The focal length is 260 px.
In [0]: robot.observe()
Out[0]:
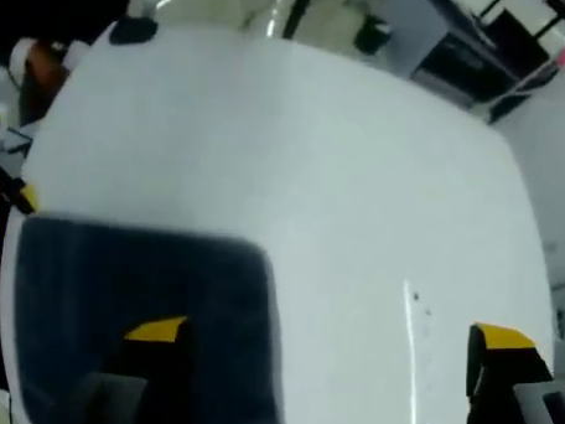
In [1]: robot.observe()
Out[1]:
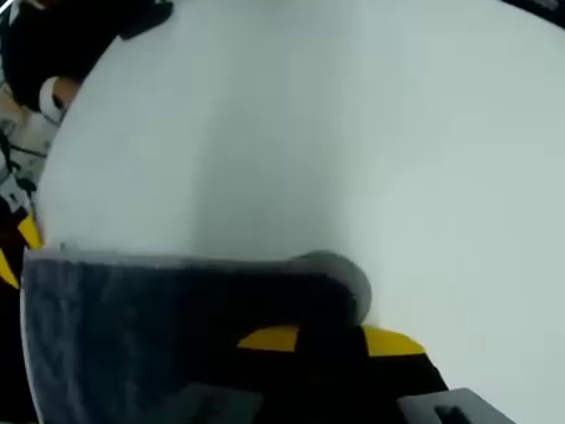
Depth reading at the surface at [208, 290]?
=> 13 cm.
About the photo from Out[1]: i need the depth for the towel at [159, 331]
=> 12 cm.
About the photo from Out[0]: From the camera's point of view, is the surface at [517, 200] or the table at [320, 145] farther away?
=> The surface at [517, 200].
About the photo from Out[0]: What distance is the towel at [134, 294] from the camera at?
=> 22 cm.
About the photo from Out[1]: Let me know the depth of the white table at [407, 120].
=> 15 cm.
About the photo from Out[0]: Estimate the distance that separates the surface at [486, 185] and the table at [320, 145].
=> 43 cm.
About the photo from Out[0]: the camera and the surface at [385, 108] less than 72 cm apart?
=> Yes.
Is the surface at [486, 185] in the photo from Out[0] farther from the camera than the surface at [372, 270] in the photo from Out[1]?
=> Yes.
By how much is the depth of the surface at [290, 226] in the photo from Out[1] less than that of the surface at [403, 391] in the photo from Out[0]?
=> 12 cm.
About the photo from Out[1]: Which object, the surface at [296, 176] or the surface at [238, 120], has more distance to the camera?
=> The surface at [238, 120].
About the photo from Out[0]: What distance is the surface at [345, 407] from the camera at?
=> 24 cm.
